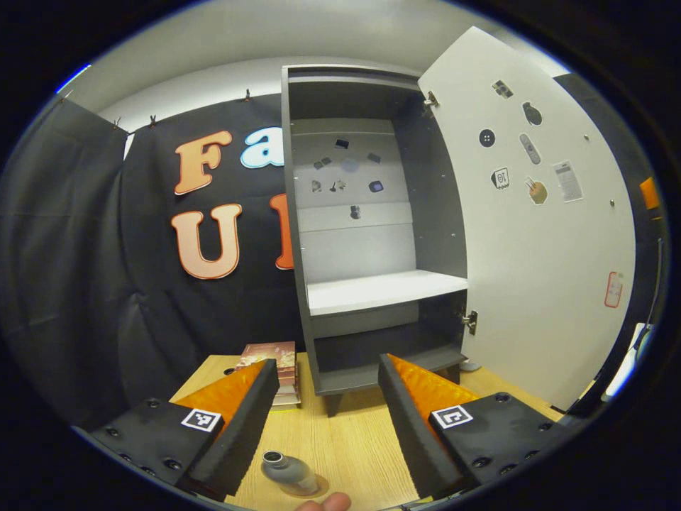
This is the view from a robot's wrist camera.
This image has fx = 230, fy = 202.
Estimate the true distance between the spot at pixel <396, 116> and the grey cabinet @ <369, 213>. Report lengths in millimetres. Digits only.
Answer:
427
Of the two, the spot at pixel <308, 321> and the spot at pixel <347, 113>, which one is farther back?
Answer:
spot at pixel <347, 113>
Let me check the distance from the spot at pixel <182, 199> to the spot at pixel <308, 321>. Report lengths in millimetres. Digits only.
Answer:
815
